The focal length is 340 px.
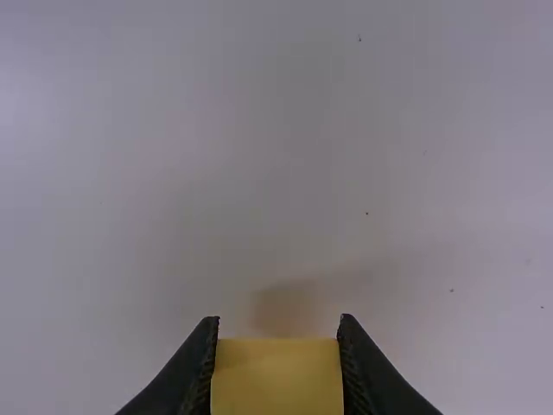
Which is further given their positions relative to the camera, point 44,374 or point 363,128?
point 44,374

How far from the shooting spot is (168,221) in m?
0.093

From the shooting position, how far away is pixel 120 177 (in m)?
0.090

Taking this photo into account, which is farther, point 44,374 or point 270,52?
point 44,374

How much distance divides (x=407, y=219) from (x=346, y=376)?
45 mm

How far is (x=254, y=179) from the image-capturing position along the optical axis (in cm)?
9.0

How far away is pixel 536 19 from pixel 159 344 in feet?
0.441

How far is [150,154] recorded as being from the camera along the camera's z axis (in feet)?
0.289

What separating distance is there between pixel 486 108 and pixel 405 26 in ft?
0.097

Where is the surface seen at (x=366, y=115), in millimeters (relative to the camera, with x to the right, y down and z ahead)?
(23, -24, 85)

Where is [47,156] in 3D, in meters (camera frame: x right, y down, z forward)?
(-0.060, -0.014, 0.088)

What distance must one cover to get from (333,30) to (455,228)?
0.207ft

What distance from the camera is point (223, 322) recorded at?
0.105 meters

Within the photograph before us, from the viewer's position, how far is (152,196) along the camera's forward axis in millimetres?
91

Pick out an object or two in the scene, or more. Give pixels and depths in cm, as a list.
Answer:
- yellow block (276, 377): 8.0 cm

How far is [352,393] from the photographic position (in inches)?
3.03

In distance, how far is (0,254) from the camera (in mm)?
95
